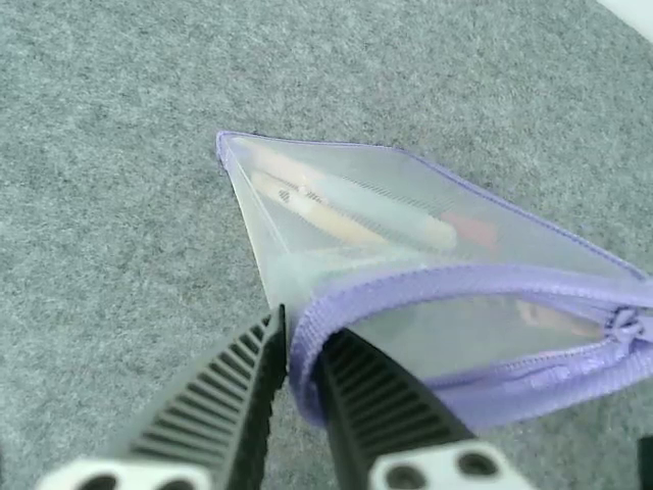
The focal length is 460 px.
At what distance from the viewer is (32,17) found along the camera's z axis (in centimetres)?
26.7

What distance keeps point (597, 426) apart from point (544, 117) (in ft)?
0.762

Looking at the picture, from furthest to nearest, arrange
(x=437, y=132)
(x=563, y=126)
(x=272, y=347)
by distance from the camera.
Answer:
(x=563, y=126)
(x=437, y=132)
(x=272, y=347)

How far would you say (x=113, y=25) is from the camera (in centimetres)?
27.8

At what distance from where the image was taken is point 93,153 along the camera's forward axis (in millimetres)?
267

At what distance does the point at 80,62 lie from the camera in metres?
0.271

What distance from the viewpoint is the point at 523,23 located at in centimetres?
35.8

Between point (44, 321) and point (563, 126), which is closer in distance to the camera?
point (44, 321)

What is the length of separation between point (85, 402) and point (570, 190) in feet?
1.174

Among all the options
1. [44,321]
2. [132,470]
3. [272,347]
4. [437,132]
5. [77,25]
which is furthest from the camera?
[437,132]

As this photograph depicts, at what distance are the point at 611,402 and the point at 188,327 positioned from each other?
0.310m

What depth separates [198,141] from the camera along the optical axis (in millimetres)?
283

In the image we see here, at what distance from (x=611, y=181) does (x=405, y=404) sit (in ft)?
1.161

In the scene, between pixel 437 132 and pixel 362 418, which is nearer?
pixel 362 418

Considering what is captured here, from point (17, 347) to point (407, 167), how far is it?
9.99 inches

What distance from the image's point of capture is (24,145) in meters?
0.258

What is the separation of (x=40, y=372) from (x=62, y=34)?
193 mm

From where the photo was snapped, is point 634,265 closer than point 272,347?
No

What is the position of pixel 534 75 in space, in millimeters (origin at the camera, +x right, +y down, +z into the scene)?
(161, -131, 356)

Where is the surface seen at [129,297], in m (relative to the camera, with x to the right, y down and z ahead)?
(-0.112, 0.030, 0.264)

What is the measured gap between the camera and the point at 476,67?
0.343 metres

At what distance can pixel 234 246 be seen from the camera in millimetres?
282

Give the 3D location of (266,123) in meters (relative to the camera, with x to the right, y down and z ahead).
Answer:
(-0.037, -0.078, 0.296)
